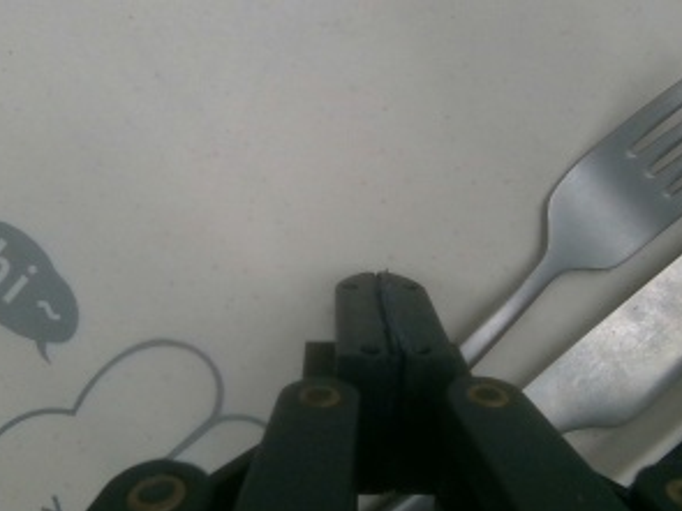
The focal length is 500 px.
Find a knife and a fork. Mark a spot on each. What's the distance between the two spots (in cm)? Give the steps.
Knife: at (606, 375), depth ≈ 10.8 cm
Fork: at (627, 190), depth ≈ 11.0 cm
Difference across the image ≈ 4.1 cm
Depth difference = 11.0 - 10.8 = 0.2 cm
Straight-line distance = √(difference across the image² + depth difference²) = √(4.1² + 0.2²) = 4.1 cm
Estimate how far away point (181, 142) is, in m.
0.11
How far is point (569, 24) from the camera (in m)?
0.11
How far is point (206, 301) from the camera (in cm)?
11.1
